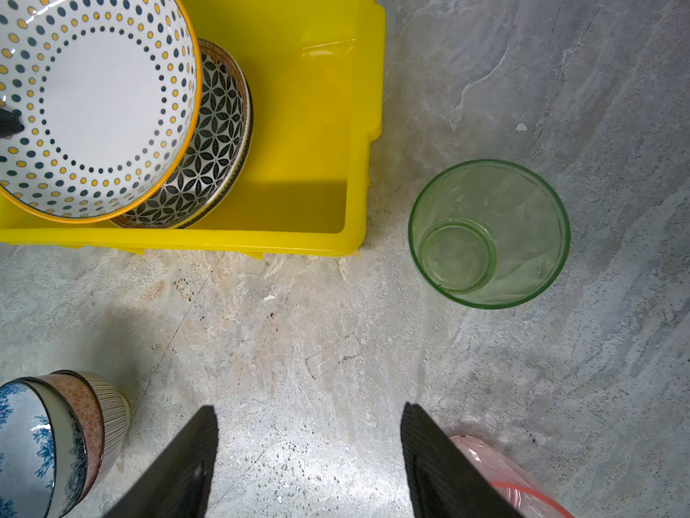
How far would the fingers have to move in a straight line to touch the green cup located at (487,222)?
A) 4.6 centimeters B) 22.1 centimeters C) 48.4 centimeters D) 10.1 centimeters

B

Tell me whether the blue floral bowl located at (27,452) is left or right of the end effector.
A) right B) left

B

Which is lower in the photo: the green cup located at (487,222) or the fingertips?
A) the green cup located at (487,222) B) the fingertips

B

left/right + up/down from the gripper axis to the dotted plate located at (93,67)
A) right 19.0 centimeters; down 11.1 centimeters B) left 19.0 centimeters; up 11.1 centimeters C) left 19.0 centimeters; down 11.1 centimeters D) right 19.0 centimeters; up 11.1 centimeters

B

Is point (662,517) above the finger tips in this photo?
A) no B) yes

A

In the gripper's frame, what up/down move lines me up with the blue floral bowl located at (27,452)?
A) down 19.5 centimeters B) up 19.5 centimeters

A

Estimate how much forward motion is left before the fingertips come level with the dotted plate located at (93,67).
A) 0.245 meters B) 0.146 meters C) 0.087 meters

A

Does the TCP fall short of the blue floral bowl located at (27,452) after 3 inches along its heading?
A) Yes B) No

A

